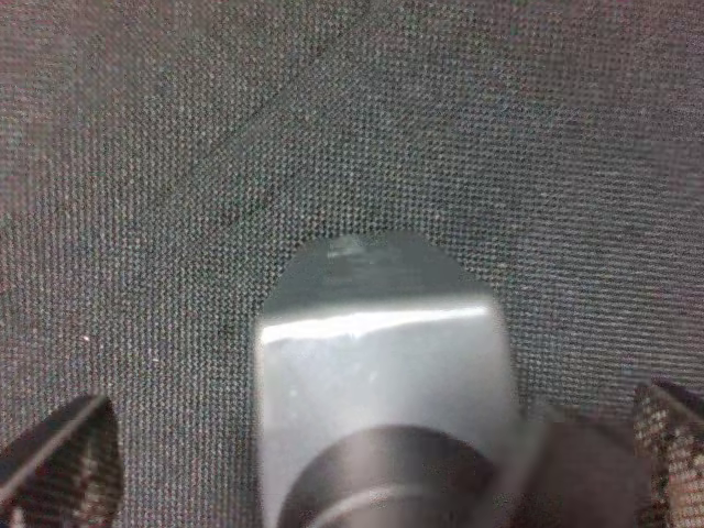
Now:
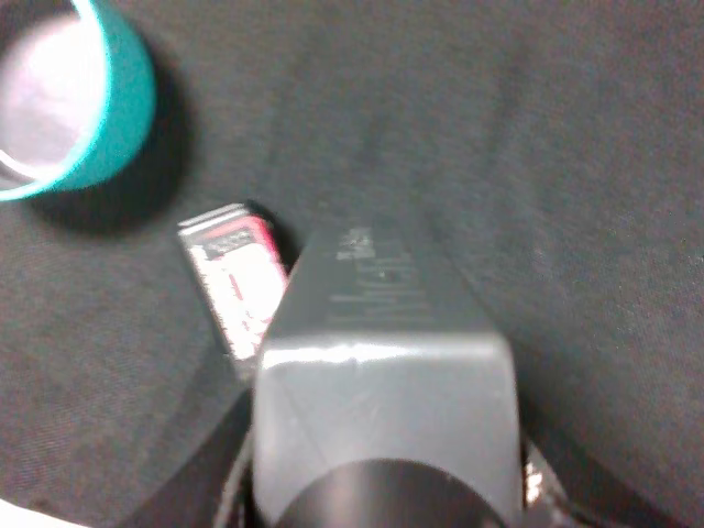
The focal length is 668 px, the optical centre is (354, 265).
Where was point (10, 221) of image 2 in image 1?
out of view
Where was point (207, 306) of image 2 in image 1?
out of view
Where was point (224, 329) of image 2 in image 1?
out of view
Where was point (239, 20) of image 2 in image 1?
out of view
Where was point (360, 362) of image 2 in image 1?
moved
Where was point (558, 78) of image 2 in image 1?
out of view
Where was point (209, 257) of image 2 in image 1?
out of view
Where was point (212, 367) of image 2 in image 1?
out of view
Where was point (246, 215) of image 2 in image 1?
out of view
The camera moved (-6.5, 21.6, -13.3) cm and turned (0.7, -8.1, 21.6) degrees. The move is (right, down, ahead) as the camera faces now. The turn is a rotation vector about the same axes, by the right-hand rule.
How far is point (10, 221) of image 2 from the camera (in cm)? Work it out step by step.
Same point in image 1: out of view, so can't triangulate
Depth: about 36.3 cm
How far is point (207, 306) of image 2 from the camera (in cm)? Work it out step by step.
Same point in image 1: out of view, so can't triangulate
Depth: about 32.3 cm
